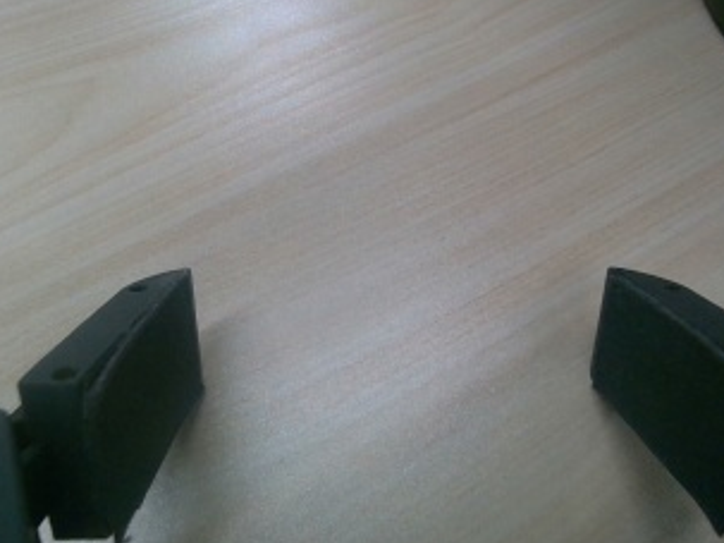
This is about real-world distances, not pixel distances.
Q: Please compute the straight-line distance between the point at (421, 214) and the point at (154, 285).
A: 68 millimeters
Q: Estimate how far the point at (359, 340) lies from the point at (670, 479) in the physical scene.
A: 66 millimeters
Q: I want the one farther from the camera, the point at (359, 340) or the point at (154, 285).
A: The point at (359, 340)
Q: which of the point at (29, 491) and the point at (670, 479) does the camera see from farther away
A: The point at (670, 479)
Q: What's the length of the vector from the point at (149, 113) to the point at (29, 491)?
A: 108 millimeters
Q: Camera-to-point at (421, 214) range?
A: 128 millimeters
